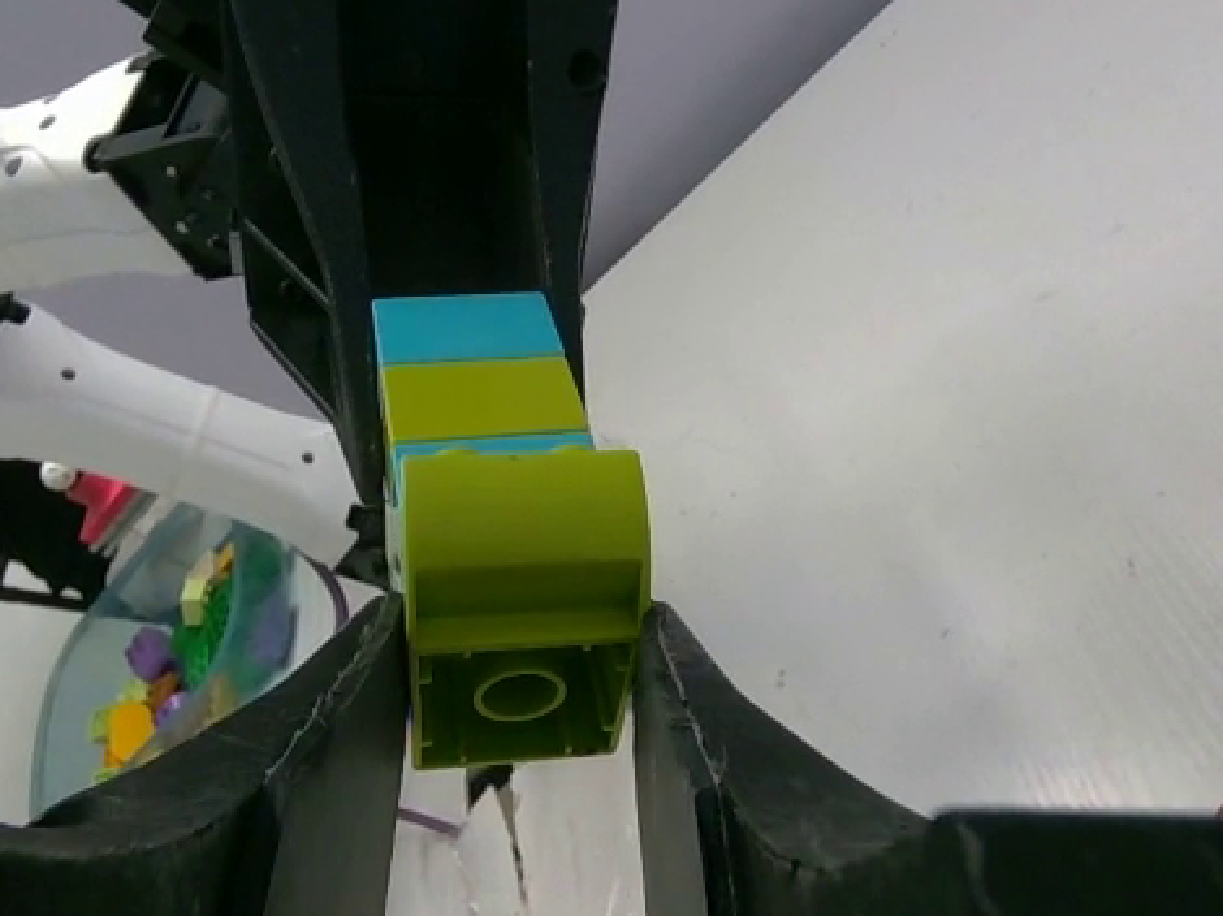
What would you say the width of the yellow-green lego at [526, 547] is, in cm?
It's about 3.1 cm across.

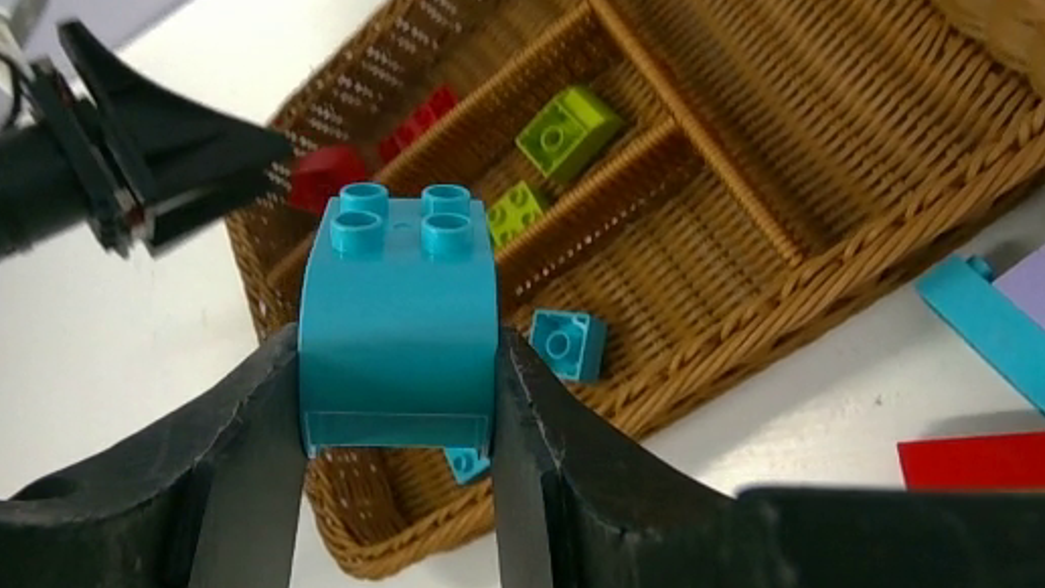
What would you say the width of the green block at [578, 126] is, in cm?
It's about 4.7 cm across.

